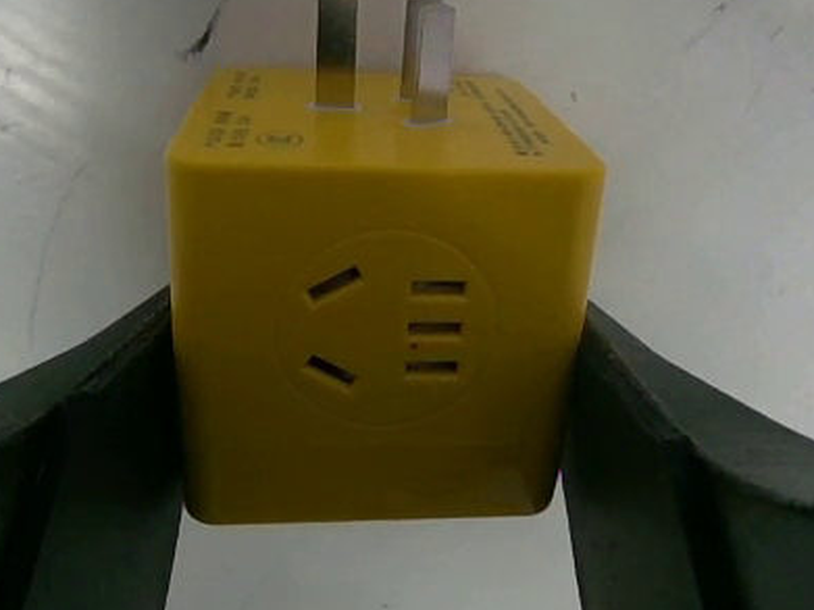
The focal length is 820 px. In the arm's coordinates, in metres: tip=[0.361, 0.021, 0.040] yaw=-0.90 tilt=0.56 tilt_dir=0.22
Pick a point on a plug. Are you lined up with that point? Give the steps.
Plug: at (386, 234)
Spot straight below the gripper: (385, 304)
Error right in the picture ≈ -0.008 m
Error up in the picture ≈ 0.029 m
Picture right, in the arm's axes = (cos(yaw), sin(yaw)) = (cos(-0.90), sin(-0.90)) = (0.622, -0.783)
Picture up, in the arm's axes = (-sin(yaw), cos(yaw)) = (0.783, 0.622)
Move = error right * picture right + error up * picture up = -0.008 * (0.622, -0.783) + 0.029 * (0.783, 0.622) = (0.018, 0.024) m
Target = tip + move = (0.361, 0.021) + (0.018, 0.024) = (0.379, 0.045) m
Distance to move = sqrt(0.018^2 + 0.024^2) = 0.030 m
Lined up (within 0.02 m)? 0.030 >= 0.02, so no
